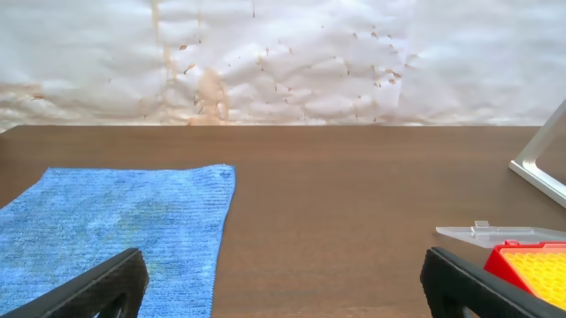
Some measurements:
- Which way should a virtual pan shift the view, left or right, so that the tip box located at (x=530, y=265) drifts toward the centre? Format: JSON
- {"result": "right"}
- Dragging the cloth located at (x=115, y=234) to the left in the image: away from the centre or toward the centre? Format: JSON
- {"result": "away from the centre"}
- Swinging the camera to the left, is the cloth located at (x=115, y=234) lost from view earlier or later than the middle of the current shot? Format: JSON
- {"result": "later"}
